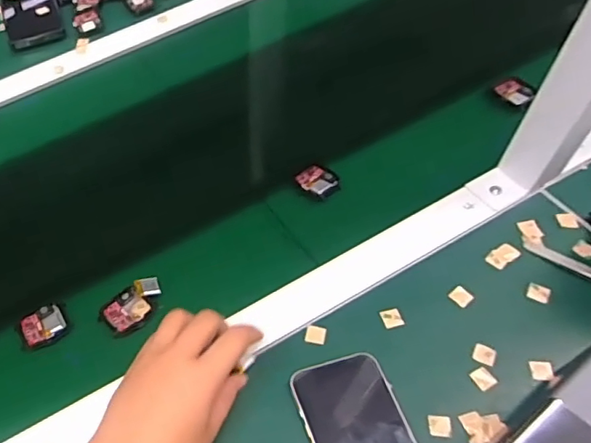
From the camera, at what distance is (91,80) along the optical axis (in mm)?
672

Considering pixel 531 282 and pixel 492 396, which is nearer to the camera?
pixel 492 396

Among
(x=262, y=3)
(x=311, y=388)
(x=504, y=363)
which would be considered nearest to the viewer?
(x=311, y=388)

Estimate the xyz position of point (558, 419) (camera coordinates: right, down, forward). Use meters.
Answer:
(0.167, 0.132, 0.383)

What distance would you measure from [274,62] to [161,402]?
0.686 m

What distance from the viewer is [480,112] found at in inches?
25.93

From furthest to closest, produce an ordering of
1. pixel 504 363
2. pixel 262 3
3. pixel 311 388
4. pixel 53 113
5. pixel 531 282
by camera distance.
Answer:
pixel 262 3, pixel 53 113, pixel 531 282, pixel 504 363, pixel 311 388

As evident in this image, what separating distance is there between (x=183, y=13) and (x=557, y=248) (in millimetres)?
533

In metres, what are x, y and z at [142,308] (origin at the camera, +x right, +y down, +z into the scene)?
(-0.138, 0.078, 0.456)

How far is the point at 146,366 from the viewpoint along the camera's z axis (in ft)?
1.197

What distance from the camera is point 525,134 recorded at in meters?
0.540

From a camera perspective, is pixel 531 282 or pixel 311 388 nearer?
pixel 311 388

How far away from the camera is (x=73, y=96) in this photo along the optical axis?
66.4 cm

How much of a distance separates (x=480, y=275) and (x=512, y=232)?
0.063m

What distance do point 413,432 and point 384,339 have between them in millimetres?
78

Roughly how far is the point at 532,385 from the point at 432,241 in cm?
14.4

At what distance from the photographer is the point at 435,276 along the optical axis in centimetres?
50.3

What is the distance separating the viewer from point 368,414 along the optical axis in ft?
1.340

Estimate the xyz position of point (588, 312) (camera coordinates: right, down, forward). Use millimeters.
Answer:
(234, 79, 496)

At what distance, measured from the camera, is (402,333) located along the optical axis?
46.7cm

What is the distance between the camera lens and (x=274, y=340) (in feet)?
1.480

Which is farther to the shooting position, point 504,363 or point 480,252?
point 480,252

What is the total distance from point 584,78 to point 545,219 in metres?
0.134
